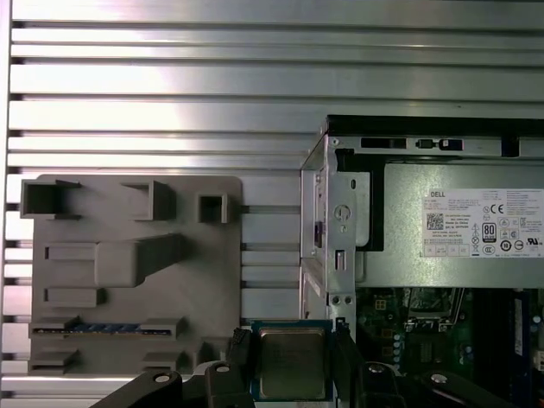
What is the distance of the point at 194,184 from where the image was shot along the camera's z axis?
1.189 feet

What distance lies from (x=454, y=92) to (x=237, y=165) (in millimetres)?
252

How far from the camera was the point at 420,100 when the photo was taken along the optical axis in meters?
0.373

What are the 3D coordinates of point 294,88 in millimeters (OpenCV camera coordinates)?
(25, -125, 372)

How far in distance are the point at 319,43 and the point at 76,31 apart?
267mm

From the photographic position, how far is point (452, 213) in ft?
0.685

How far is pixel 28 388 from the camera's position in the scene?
0.356 meters

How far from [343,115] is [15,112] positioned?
0.367 meters

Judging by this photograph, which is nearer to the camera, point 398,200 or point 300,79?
point 398,200

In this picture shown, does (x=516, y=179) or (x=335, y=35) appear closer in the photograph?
(x=516, y=179)

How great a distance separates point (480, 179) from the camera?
8.24 inches

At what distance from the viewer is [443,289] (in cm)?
34.4

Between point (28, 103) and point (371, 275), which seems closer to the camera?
point (371, 275)

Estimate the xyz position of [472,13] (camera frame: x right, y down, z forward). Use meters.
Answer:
(0.223, -0.212, 0.378)

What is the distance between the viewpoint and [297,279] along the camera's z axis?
0.362 m

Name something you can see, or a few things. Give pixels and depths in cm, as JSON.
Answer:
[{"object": "grey tray", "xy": [213, 292], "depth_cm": 35.7}]

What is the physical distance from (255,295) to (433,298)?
184 mm

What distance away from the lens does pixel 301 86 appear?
372 millimetres
